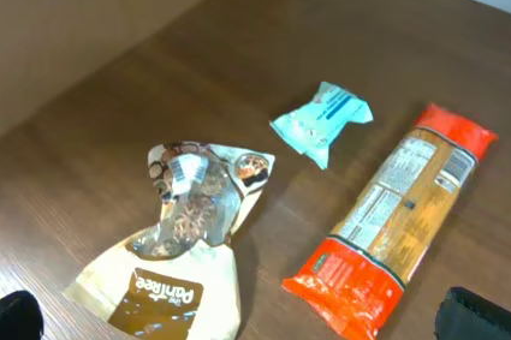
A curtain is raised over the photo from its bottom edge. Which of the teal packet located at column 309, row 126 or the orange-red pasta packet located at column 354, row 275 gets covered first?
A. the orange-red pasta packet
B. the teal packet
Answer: A. the orange-red pasta packet
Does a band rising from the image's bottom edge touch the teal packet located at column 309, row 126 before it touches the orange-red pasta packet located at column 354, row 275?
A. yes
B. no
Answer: B. no
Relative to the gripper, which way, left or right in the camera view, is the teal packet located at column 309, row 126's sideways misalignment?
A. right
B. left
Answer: A. right
